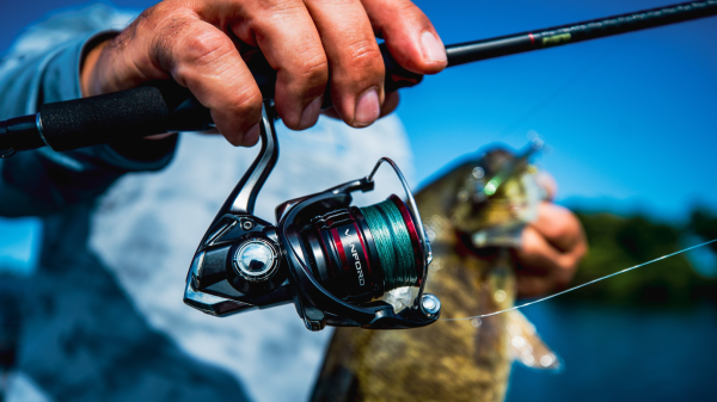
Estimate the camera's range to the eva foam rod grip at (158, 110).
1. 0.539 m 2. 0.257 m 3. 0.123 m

2

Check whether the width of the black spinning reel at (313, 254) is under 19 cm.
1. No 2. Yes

2

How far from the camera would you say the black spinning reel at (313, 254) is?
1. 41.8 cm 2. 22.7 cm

2

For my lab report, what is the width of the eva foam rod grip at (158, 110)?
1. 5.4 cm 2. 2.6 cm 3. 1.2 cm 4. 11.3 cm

2

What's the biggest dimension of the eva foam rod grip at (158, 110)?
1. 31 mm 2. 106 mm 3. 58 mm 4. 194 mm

4

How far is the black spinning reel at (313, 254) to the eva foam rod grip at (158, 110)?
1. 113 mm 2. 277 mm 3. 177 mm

1

